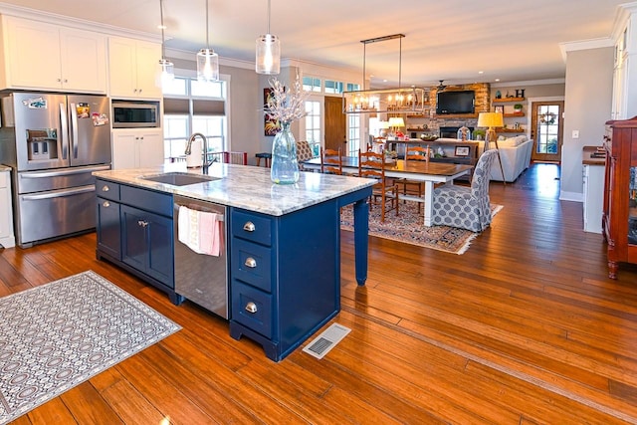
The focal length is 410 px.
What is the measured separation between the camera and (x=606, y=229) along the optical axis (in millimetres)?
3969

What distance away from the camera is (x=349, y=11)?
4656 millimetres

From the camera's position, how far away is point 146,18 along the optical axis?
469 cm

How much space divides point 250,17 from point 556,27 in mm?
4124

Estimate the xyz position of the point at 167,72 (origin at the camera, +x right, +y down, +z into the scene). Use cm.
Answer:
(-139, -129, 376)

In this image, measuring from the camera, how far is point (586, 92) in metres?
6.46

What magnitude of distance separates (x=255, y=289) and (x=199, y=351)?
1.66ft

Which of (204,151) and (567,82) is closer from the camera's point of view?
(204,151)

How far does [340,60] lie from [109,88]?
15.1 ft

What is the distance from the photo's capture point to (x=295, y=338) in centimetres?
244

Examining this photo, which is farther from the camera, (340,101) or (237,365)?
(340,101)

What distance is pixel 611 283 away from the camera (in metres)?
3.40

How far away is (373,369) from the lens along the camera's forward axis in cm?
223

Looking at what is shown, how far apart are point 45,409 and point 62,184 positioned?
3.39 metres

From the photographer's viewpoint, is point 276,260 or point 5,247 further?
point 5,247

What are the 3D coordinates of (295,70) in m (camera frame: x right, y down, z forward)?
(-0.46, -2.77, 7.95)

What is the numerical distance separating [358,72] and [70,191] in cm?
726

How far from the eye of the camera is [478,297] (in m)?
3.15

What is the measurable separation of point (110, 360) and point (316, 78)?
24.4 feet

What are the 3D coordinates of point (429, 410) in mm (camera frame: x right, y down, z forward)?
(519, 926, 1910)

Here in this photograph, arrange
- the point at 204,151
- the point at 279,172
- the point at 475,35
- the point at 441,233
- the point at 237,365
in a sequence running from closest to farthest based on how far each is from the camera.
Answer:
the point at 237,365 < the point at 279,172 < the point at 204,151 < the point at 441,233 < the point at 475,35

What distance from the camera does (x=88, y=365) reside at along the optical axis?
7.40 ft

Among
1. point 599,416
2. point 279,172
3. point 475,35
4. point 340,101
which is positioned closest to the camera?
point 599,416
